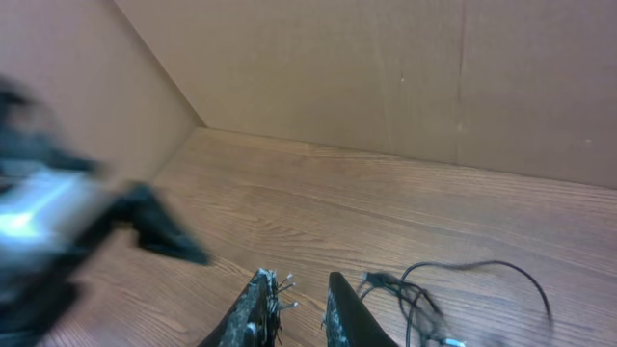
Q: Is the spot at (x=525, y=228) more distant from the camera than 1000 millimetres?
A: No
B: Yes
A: A
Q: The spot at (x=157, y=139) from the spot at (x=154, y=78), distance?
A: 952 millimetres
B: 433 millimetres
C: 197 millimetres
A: C
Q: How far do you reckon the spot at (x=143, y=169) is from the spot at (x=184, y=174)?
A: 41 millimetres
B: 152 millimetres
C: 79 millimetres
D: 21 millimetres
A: B
